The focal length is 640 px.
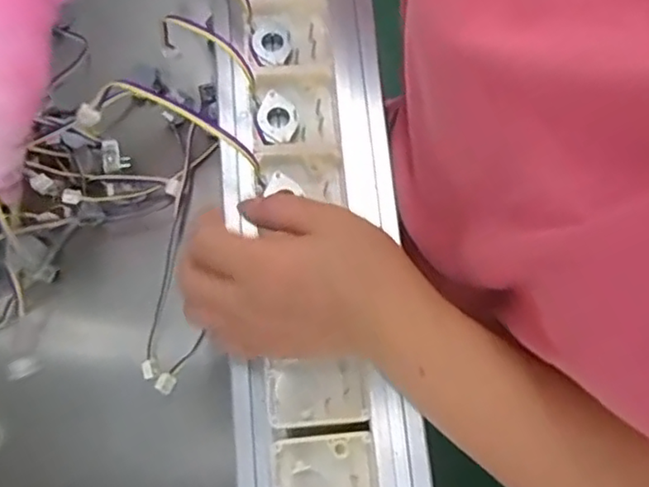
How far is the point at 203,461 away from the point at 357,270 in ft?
1.846

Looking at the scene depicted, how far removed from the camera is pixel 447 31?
10.37 inches

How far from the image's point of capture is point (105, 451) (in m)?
0.760

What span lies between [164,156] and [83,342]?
0.280 metres

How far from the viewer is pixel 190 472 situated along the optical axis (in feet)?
2.539

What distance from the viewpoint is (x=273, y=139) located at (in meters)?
0.374

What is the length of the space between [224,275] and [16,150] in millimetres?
136

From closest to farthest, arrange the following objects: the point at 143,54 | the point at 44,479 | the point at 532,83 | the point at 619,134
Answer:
the point at 619,134 < the point at 532,83 < the point at 143,54 < the point at 44,479

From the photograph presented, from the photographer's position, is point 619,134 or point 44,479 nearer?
point 619,134

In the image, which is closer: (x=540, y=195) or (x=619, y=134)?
(x=619, y=134)

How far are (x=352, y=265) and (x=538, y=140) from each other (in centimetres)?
10.6

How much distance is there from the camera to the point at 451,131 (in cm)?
28.7

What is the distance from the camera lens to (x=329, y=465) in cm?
33.7

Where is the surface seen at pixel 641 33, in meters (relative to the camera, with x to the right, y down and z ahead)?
(0.097, -0.064, 0.193)

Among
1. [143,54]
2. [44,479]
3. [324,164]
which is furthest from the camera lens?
[44,479]

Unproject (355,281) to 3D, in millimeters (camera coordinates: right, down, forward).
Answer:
(14, 17, 296)

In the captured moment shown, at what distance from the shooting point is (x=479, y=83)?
0.248 m

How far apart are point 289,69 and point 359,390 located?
0.191m

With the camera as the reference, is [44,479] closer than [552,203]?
No

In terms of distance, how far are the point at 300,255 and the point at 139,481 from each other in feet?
1.856

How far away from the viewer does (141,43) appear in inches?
22.92

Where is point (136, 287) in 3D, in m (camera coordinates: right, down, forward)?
(-0.241, 0.055, 0.830)

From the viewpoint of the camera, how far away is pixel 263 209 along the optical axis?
1.075 ft
